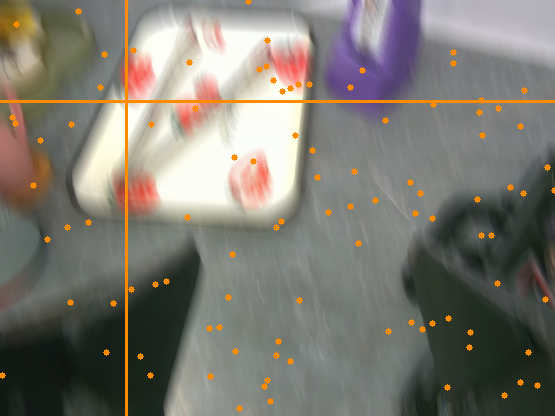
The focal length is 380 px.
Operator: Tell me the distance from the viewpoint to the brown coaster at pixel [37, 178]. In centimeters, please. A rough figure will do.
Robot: The camera is 46 cm from the brown coaster at pixel [37, 178].
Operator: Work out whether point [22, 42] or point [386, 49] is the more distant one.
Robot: Point [22, 42] is further away.
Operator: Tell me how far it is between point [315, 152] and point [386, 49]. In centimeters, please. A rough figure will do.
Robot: Roughly 15 cm.
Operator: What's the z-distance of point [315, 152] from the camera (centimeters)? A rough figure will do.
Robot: I'd estimate 47 cm.
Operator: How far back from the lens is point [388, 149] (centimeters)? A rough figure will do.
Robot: 46 cm or so.
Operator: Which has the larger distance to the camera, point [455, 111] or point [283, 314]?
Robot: Point [455, 111] sits farther back.
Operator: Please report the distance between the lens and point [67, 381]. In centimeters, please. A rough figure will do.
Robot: I'd say 7 cm.
